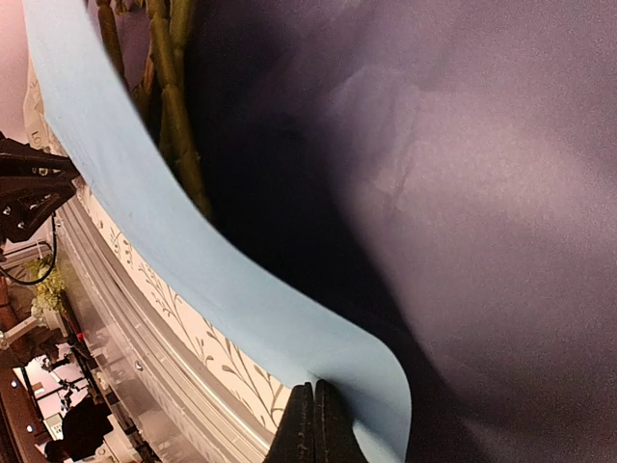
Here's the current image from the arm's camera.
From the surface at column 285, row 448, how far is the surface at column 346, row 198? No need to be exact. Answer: 6 cm
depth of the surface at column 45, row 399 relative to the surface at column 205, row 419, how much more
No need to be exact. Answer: 218 cm
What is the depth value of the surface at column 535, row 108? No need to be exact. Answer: 4 cm
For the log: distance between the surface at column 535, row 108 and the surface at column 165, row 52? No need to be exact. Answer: 10 cm
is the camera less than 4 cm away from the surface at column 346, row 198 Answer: nope
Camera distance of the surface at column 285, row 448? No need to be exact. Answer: 6 cm
